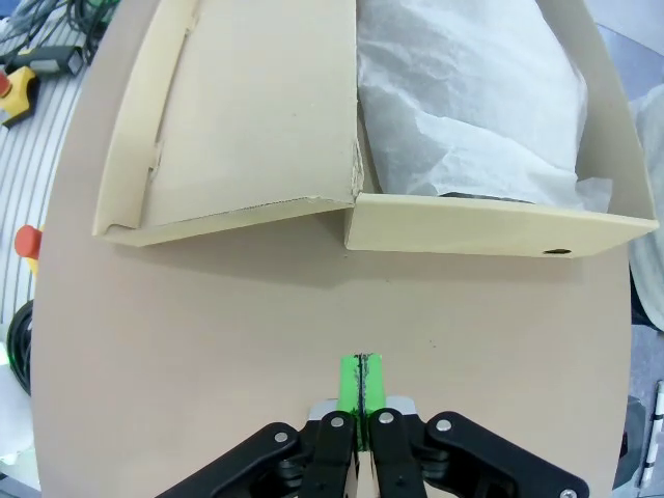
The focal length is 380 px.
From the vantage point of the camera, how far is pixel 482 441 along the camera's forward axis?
8.7 cm

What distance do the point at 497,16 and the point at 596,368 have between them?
1.060ft

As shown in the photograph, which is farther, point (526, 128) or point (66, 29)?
point (66, 29)

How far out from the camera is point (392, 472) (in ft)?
0.253

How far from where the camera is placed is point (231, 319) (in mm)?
289

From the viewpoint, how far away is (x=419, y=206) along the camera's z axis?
0.184 metres

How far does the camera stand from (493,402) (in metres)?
0.277

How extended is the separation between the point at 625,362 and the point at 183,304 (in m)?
0.419

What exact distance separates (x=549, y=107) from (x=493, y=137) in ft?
0.261

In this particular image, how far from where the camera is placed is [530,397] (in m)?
0.277

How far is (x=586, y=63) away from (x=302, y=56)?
0.816 ft

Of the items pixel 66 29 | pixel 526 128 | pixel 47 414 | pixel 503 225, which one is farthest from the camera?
pixel 66 29

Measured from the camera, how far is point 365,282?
295mm

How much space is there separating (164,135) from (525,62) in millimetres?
319

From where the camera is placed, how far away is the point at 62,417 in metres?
0.272

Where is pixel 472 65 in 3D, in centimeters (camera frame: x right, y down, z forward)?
(10.2, -13.9, 23.4)

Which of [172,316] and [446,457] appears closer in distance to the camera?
[446,457]

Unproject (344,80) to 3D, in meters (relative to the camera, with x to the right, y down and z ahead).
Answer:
(0.008, -0.101, 0.198)

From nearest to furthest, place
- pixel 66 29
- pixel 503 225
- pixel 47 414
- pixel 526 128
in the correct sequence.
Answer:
pixel 503 225 → pixel 526 128 → pixel 47 414 → pixel 66 29

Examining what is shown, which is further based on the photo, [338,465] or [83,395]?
[83,395]

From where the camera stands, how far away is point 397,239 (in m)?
0.256

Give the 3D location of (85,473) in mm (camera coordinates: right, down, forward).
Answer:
(-234, 206, 262)

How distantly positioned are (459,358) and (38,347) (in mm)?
391
